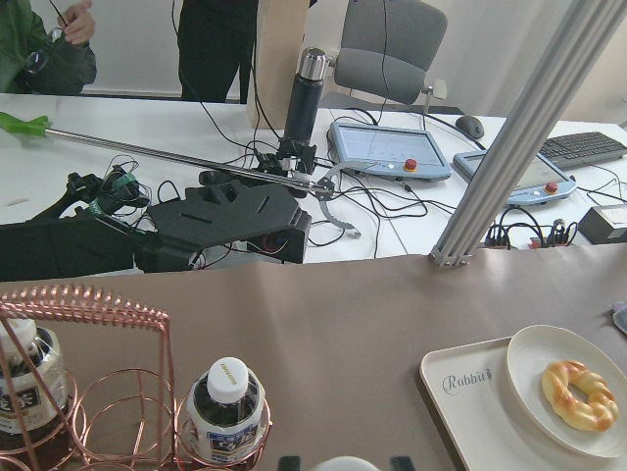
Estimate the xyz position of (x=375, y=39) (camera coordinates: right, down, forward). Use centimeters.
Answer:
(28.0, -89.9, 206.7)

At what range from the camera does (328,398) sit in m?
0.58

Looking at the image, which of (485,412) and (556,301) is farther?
(556,301)

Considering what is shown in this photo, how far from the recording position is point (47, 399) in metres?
0.37

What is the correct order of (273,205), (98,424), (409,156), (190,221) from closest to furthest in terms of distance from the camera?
(98,424) → (190,221) → (273,205) → (409,156)

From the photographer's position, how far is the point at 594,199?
1275 millimetres

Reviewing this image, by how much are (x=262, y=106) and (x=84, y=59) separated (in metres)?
0.51

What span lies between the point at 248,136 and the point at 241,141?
0.098 feet

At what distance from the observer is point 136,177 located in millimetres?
954

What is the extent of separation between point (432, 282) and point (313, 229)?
0.29 meters

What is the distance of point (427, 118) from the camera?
1.44 m

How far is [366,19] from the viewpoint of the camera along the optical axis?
2.02m

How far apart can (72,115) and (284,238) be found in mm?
648

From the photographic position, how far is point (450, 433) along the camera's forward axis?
22.39 inches

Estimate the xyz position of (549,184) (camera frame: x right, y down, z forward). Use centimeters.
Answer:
(61.9, -14.0, 119.9)

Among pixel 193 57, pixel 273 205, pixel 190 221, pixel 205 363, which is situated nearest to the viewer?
pixel 205 363

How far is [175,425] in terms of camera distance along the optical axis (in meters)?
0.43

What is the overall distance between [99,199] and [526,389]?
0.72 meters

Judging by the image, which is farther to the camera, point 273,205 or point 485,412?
point 273,205

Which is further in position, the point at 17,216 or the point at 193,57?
the point at 193,57

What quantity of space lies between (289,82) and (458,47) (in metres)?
2.06

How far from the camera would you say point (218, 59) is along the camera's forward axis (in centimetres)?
142.6

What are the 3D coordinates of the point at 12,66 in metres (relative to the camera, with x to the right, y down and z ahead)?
(-0.796, -0.453, 1.194)
